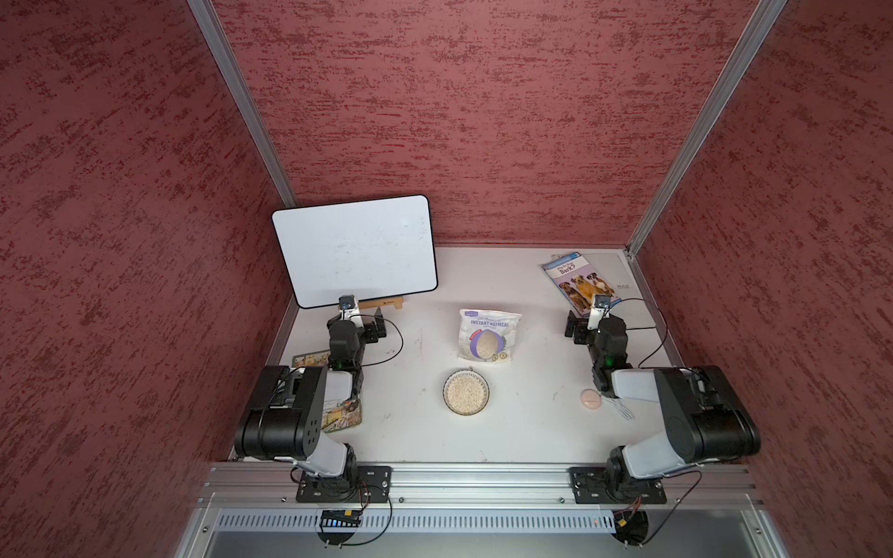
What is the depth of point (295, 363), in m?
0.933
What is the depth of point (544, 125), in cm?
91.9
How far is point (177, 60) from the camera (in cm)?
67.3
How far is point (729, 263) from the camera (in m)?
0.835
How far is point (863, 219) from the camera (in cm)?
56.2
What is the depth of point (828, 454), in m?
0.611
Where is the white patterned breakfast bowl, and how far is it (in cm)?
(466, 392), 83.9 cm
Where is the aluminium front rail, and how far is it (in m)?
(695, 494), 0.715 m
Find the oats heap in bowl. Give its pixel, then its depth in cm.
(466, 392), 83.9 cm
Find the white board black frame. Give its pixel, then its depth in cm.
(337, 253), 94.6 cm
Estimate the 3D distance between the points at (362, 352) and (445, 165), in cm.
59.1
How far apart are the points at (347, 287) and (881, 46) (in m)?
1.163
